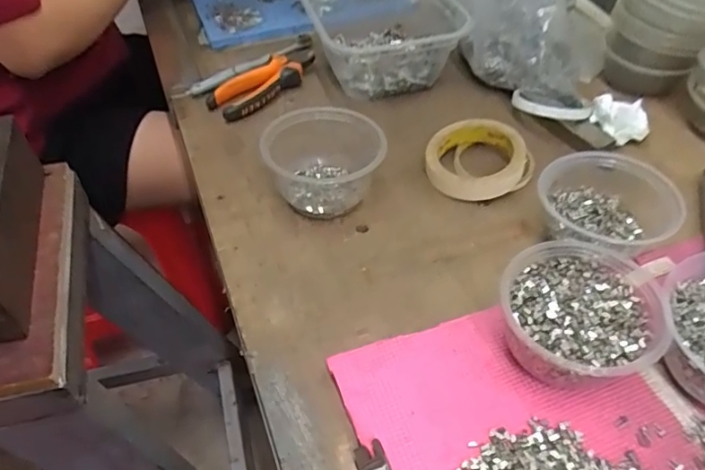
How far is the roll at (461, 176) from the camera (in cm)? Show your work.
Edges: (424, 161), (533, 161)
Actual span parallel to the image plane ≈ 11.2 cm
Span in pixels = 533 - 424 = 109 px
Focal length ≈ 550 px
Depth = focal length × actual span / span in pixels = 550 × 11.2 / 109 = 56.5 cm
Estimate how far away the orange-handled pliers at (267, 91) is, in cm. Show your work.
Edges: (208, 109), (315, 55)
Actual span parallel to the image plane ≈ 14.3 cm
Span in pixels = √((315 - 208)² + (109 - 55)²) = 120 px
Depth = focal length × actual span / span in pixels = 550 × 14.3 / 120 = 65.5 cm
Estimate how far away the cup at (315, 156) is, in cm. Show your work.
Edges: (259, 152), (387, 152)
Actual span parallel to the image plane ≈ 12.5 cm
Span in pixels = 387 - 259 = 128 px
Depth = focal length × actual span / span in pixels = 550 × 12.5 / 128 = 53.7 cm
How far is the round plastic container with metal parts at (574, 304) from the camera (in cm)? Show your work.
Edges: (501, 313), (665, 313)
Actual span parallel to the image plane ≈ 12.4 cm
Span in pixels = 665 - 501 = 164 px
Depth = focal length × actual span / span in pixels = 550 × 12.4 / 164 = 41.6 cm
